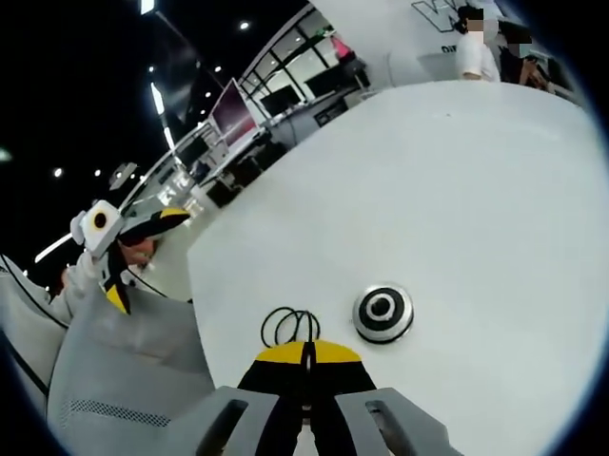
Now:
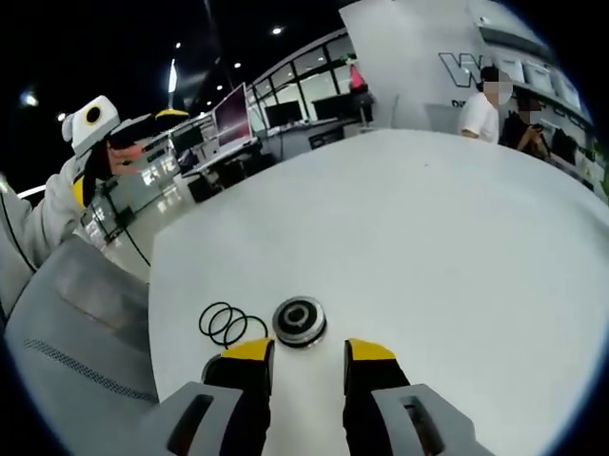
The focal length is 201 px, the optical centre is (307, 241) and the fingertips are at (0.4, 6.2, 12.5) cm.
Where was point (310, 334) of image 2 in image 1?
[400, 327]
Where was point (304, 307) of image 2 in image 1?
[387, 296]
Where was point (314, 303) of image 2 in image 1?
[398, 289]
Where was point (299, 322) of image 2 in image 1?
[385, 315]
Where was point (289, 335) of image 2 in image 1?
[377, 332]
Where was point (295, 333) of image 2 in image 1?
[384, 329]
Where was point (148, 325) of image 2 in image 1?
[202, 345]
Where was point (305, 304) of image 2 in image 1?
[389, 292]
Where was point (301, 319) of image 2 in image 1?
[387, 311]
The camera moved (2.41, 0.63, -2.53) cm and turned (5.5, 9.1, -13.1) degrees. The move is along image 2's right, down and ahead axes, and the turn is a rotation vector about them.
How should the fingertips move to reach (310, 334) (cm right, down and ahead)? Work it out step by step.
Same point in image 1: (400, 327)
Lens distortion: too large to triangulate
Depth ≈ 13.3 cm
Right of the camera ≈ 0.2 cm
Down from the camera ≈ 6.7 cm
From the fingertips = (right, down, depth) - fingertips = (0.2, 6.7, 13.3) - (0.4, 6.2, 12.5) = (-0.2, 0.5, 0.8) cm
Would the fingertips close on that exact spot? maybe
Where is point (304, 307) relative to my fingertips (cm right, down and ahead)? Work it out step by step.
Same point in image 1: (387, 296)
Lens distortion: too large to triangulate
Depth ≈ 15.0 cm
Right of the camera ≈ -0.2 cm
Down from the camera ≈ 5.1 cm
From the fingertips = (right, down, depth) - fingertips = (-0.2, 5.1, 15.0) - (0.4, 6.2, 12.5) = (-0.6, -1.1, 2.5) cm
Would the fingertips close on that exact spot? no
